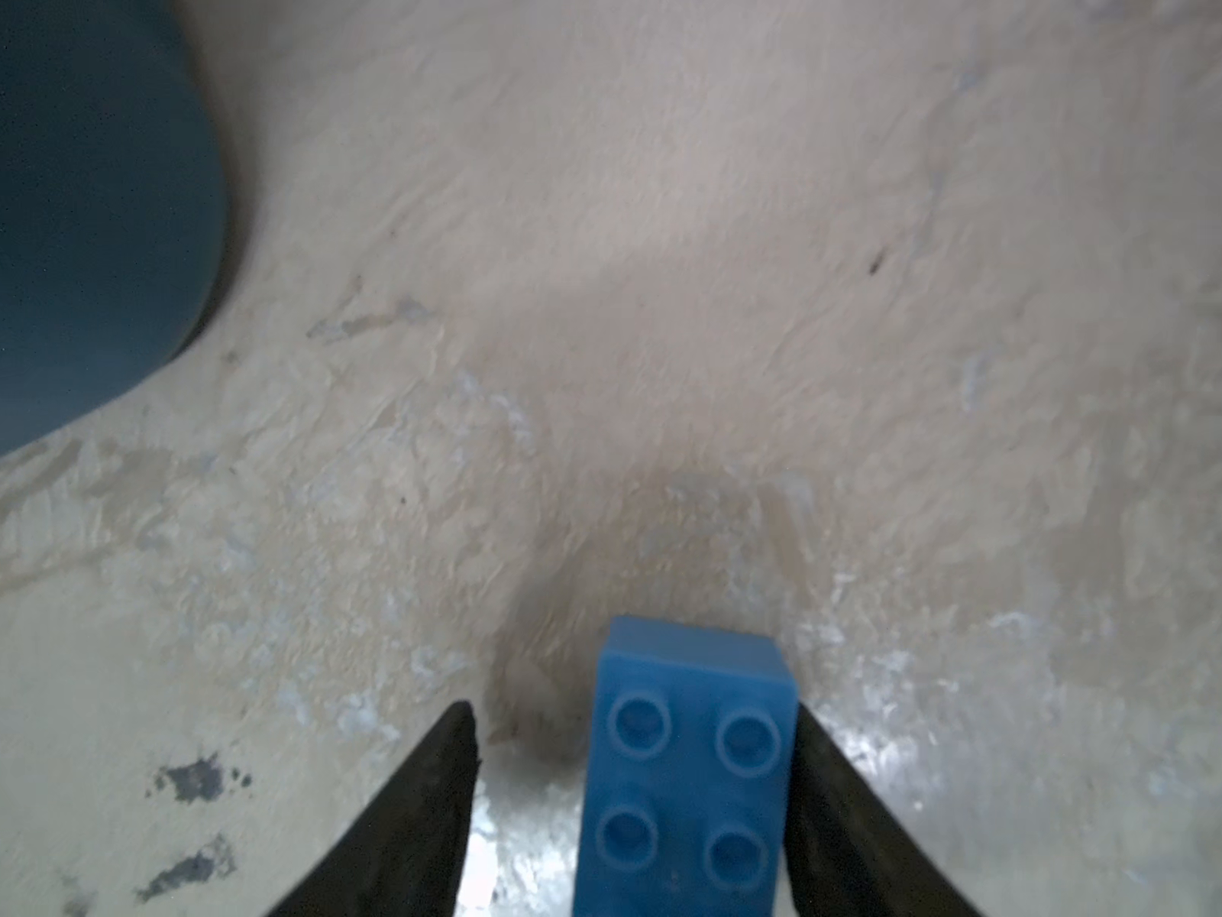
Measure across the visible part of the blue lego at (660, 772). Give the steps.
Real size ≈ 3.0 cm
Edge pixels: (588, 765), (787, 786)
Size in the image = sqrt((787 - 588)^2 + (786 - 765)^2) = 200 px
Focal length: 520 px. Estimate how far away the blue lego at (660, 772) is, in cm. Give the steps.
Depth = focal length * real size / size in the image = 520 * 3.0 / 200 = 7.8 cm
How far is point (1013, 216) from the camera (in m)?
0.095
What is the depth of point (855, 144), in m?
0.098
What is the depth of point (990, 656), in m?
0.094
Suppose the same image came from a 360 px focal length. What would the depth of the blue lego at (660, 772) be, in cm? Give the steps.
Depth = focal length * real size / size in the image = 360 * 3.0 / 200 = 5.4 cm
